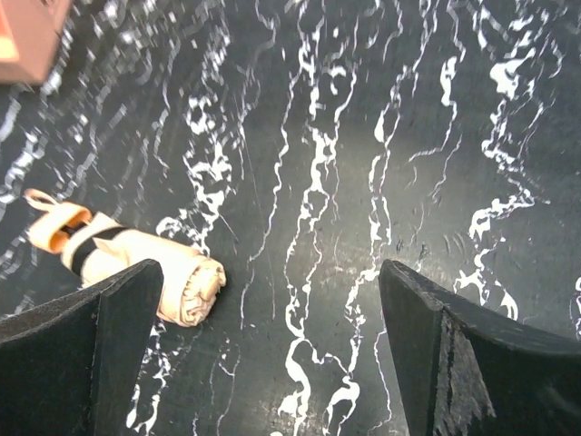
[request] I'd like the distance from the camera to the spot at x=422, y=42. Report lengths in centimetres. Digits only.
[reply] 39.9
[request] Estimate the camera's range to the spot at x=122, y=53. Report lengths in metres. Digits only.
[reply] 0.443
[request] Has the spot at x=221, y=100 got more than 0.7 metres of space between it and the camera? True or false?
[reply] false
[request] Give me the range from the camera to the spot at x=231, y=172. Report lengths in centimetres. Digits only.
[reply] 38.6
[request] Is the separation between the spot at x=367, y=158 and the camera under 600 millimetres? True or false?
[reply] true
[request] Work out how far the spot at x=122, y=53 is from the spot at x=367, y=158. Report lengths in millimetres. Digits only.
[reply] 302
